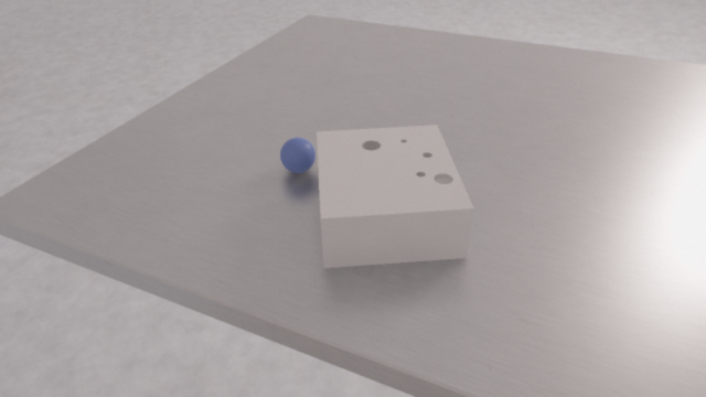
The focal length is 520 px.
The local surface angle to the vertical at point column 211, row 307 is 0°.
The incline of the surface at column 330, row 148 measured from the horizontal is 0°.
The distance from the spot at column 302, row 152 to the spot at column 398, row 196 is 16 cm.
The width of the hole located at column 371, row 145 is 2 cm.
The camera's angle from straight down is 54°.
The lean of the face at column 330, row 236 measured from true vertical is 0°.
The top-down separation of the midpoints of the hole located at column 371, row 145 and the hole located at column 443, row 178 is 10 cm.
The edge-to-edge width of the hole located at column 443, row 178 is 2 cm.
